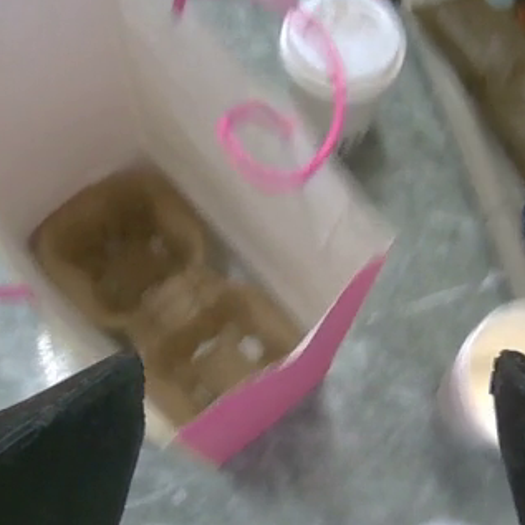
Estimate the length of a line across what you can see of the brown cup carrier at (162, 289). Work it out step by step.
Real size ≈ 9.1 cm
Edge pixels: (112, 332), (211, 249)
Size in the image = √((211 - 112)² + (332 - 249)²) = 129 px
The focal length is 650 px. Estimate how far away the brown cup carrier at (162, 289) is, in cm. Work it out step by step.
Depth = focal length · real size / size in the image = 650 · 9.1 / 129 = 45.9 cm
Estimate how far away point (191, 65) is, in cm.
31.7
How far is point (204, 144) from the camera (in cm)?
37.7
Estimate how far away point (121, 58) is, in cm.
37.1
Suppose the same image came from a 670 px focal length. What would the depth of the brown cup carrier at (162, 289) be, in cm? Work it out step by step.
Depth = focal length · real size / size in the image = 670 · 9.1 / 129 = 47.3 cm
